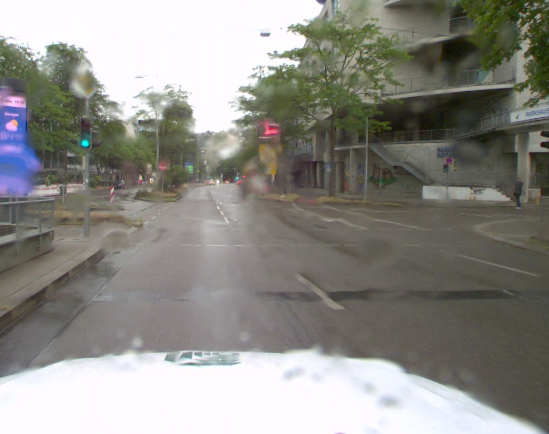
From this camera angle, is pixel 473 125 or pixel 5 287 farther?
pixel 473 125

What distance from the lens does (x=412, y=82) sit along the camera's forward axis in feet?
140

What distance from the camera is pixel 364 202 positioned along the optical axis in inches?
1296

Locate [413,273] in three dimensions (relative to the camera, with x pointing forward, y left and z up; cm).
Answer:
(836, -226, -91)

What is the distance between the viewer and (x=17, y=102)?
1457 centimetres

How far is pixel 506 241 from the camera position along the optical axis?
42.2 feet

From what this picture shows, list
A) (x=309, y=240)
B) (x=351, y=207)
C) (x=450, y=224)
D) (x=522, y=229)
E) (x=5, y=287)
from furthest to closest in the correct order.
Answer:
(x=351, y=207), (x=450, y=224), (x=522, y=229), (x=309, y=240), (x=5, y=287)

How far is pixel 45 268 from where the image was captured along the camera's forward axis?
281 inches

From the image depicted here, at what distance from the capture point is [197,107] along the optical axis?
45.9m

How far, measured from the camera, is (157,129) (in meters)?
42.0

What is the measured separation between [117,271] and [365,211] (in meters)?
20.1

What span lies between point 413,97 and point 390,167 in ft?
20.9

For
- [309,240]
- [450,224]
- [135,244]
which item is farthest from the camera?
[450,224]

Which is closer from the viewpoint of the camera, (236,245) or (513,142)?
(236,245)

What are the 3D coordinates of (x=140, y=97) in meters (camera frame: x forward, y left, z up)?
(43.35, 13.52, 11.76)

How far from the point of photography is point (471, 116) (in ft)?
144

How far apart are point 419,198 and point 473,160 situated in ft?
17.4

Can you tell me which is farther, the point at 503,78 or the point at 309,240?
the point at 503,78

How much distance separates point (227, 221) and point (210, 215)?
365cm

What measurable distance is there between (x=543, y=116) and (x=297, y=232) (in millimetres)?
21383

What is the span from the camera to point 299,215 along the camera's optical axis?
22.9 metres

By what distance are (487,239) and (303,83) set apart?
27.7 m

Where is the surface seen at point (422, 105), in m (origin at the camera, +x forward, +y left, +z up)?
(45.27, -13.46, 10.47)
